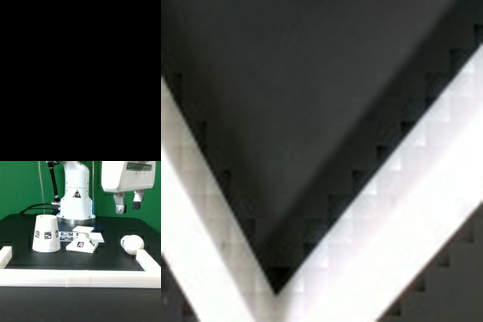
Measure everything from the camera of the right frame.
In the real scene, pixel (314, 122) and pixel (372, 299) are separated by 54 millimetres, point to point.
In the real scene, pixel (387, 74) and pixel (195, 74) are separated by 92 millimetres, point to point.
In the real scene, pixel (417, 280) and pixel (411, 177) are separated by 52 millimetres, point to point.
